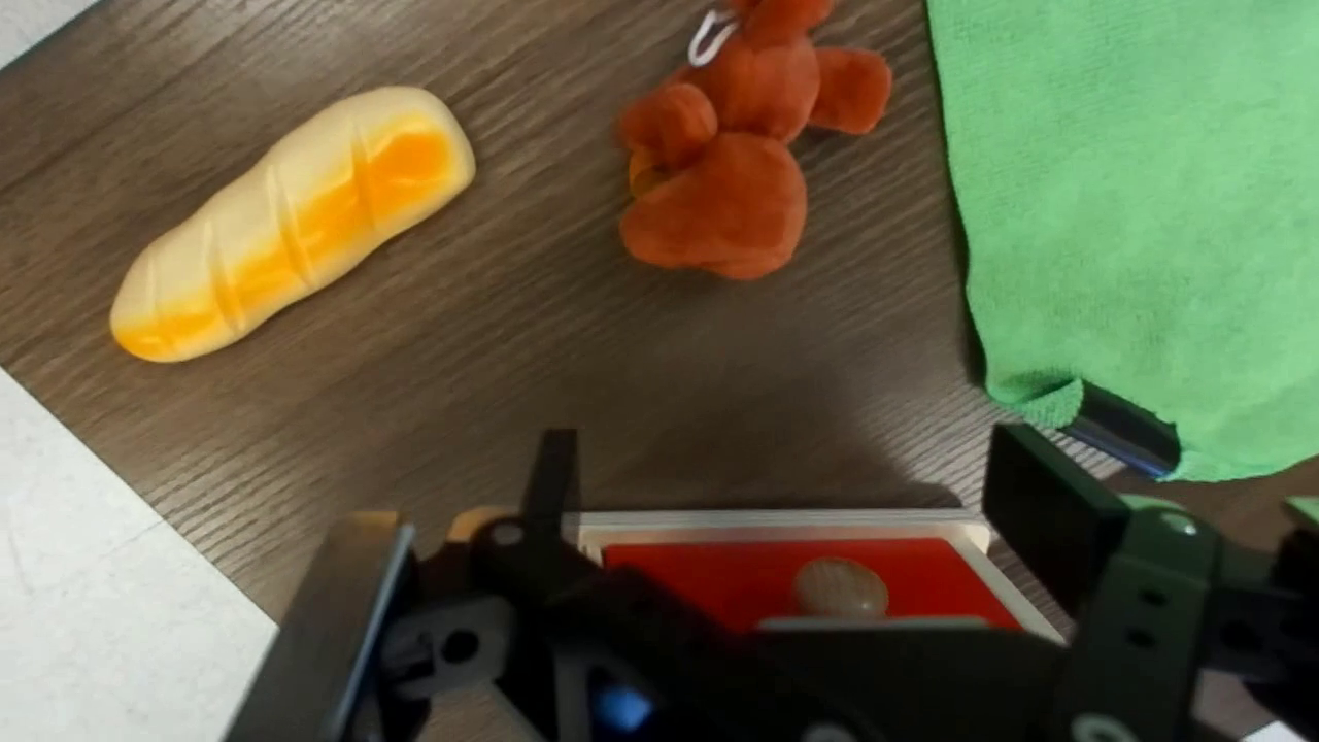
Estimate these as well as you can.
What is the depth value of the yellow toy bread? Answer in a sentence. Along the camera's viewing axis, the yellow toy bread is 7.2 in out.
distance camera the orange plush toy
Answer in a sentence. By my estimate, the orange plush toy is 7.0 in from the camera.
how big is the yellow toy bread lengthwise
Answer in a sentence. Based on the photo, the length of the yellow toy bread is estimated at 4.0 in.
